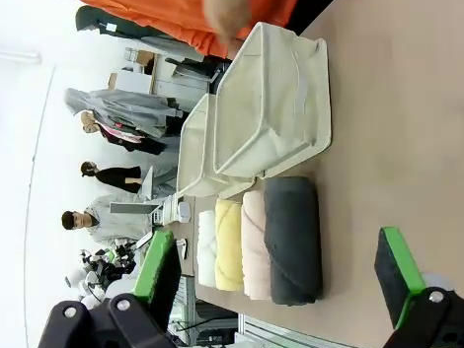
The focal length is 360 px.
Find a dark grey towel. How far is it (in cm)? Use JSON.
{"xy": [293, 226], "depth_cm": 55.2}
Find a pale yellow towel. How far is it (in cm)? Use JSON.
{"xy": [227, 209], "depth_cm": 82.9}
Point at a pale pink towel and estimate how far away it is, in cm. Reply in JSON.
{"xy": [256, 258], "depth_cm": 65.8}
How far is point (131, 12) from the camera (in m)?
0.841
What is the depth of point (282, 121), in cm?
55.2
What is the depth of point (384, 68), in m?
0.492
